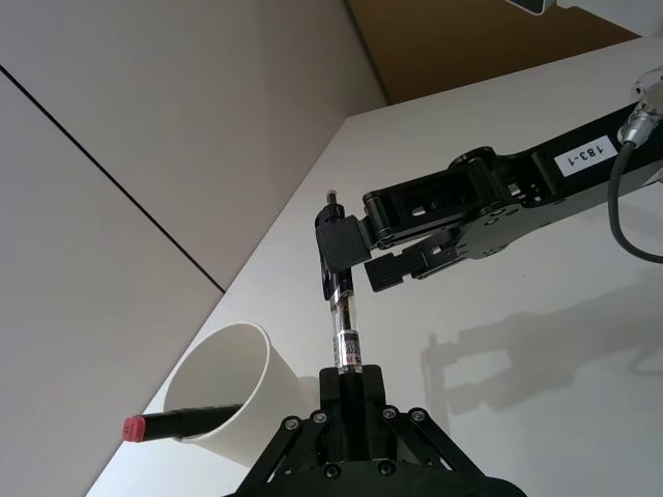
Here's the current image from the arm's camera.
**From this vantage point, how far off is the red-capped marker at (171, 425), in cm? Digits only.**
24.2

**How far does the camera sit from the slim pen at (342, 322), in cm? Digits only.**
17.2

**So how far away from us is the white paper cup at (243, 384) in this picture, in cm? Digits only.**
32.7

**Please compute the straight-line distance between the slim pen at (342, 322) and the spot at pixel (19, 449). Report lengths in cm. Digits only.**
38.9

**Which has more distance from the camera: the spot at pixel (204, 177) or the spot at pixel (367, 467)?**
spot at pixel (204, 177)

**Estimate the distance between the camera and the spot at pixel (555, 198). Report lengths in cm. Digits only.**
15.5

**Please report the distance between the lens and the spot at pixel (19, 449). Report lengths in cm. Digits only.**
37.4

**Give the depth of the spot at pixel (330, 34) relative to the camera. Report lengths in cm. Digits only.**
73.1

